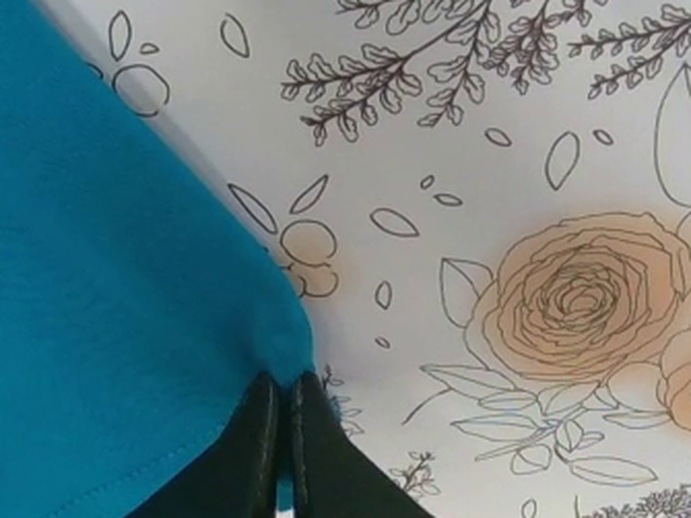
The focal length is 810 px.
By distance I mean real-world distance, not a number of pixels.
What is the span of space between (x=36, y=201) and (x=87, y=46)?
0.026 m

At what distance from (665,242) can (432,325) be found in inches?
1.64

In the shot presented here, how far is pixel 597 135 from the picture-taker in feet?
0.413

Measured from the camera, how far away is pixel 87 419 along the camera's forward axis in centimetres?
14.9

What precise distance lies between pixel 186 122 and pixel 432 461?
0.090 meters

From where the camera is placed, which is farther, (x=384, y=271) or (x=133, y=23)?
(x=384, y=271)

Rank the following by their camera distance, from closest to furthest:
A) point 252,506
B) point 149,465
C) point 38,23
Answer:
1. point 252,506
2. point 38,23
3. point 149,465

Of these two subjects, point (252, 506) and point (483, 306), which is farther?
point (483, 306)

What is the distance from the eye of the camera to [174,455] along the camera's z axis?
155 mm

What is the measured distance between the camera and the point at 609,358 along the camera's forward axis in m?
0.155

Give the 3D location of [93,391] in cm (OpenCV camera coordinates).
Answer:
(-4.6, 2.4, 14.5)

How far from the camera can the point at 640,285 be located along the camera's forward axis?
145 millimetres

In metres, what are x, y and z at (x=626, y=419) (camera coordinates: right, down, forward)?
(0.056, 0.032, 0.166)

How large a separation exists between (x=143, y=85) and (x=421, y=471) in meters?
0.100

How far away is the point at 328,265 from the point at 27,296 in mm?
50

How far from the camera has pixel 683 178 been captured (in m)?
0.132

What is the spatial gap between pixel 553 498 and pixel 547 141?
90mm

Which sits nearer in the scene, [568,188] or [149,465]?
[568,188]

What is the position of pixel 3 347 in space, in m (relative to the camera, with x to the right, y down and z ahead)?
(-0.060, 0.015, 0.137)

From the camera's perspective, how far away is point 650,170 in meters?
0.131

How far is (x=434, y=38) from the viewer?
0.376 ft

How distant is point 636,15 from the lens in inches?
4.54

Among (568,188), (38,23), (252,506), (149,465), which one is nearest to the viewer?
(252,506)
